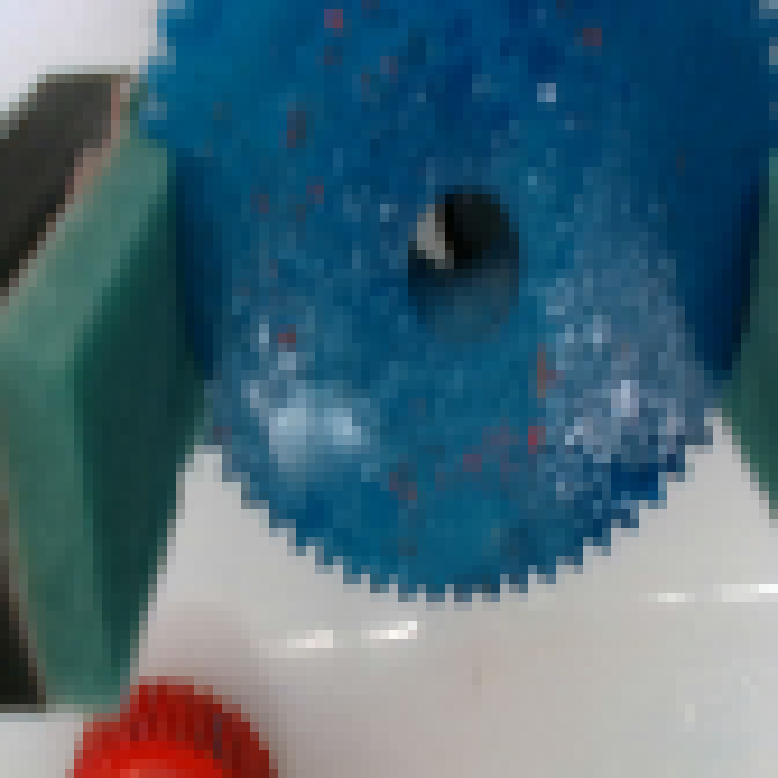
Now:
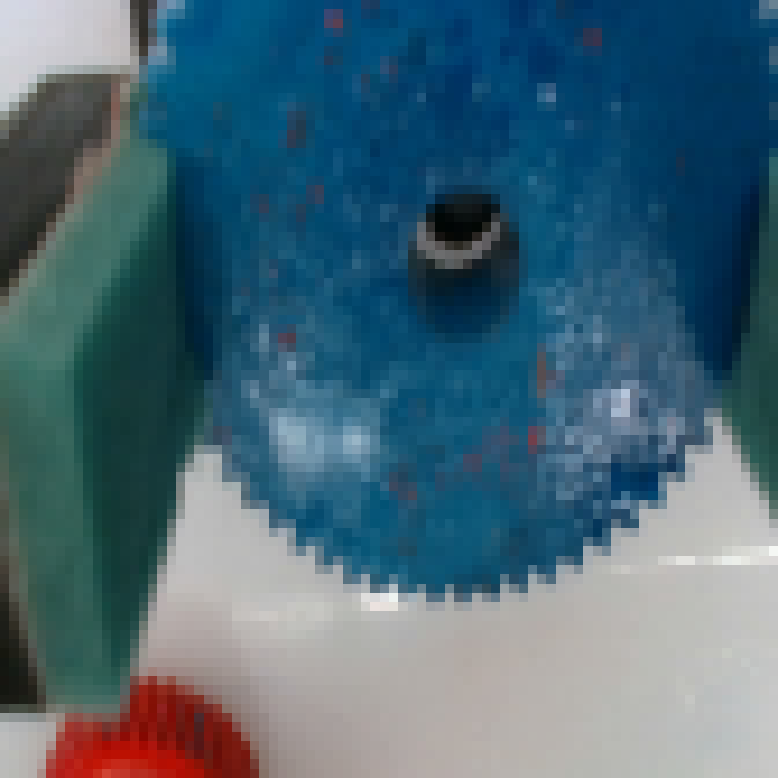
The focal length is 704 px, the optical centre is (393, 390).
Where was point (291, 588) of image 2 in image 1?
[303, 595]
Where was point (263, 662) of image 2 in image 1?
[275, 666]
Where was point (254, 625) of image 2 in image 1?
[266, 631]
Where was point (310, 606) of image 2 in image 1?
[321, 613]
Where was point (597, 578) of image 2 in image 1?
[598, 586]
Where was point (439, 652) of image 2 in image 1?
[446, 657]
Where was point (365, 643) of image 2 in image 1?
[374, 648]
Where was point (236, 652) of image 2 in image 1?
[248, 658]
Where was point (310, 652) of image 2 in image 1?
[320, 657]
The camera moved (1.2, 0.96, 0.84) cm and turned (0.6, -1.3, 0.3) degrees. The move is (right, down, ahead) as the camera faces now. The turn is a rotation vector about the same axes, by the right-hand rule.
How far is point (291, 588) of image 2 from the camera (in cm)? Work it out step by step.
Match in image 1: (303, 595)
Lens distortion: small
Without the rotation = (303, 595) rotated by (-0.6, 1.3, -0.3) degrees = (320, 603)
Parallax in x = 320 - 291 = 29 px
Pixels from centre = 320 - 393 = -73 px
Depth = (focal length · move right - pixels from centre · move ahead) / parallax = (704 · 1.2 - (-73) · 0.84) / 29 = (844.8 - (-61.32)) / 29 = 906.12 / 29 = 31.2 cm
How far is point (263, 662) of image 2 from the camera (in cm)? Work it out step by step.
Match in image 1: (275, 666)
Lens distortion: too large to triangulate
Depth by eye ≈ 31.6 cm
